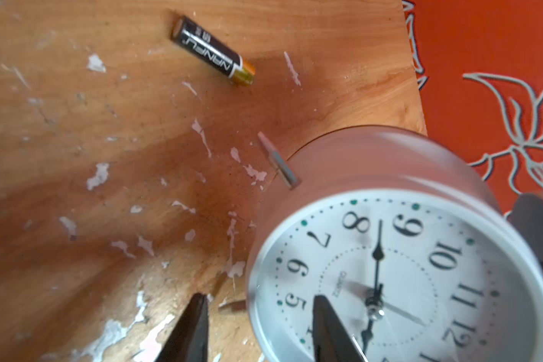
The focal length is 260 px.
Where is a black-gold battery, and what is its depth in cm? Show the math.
Position in the image: (190, 35)
Edge pixels: (175, 25), (253, 80)
Span in pixels = sqrt((253 - 175)^2 + (80 - 25)^2) = 95 px
Real span: about 5.0 cm
Depth = focal length * real span / span in pixels = 260 * 5.0 / 95 = 13.7 cm
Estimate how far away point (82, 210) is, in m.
0.10
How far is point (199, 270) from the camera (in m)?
0.13
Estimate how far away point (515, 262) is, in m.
0.08
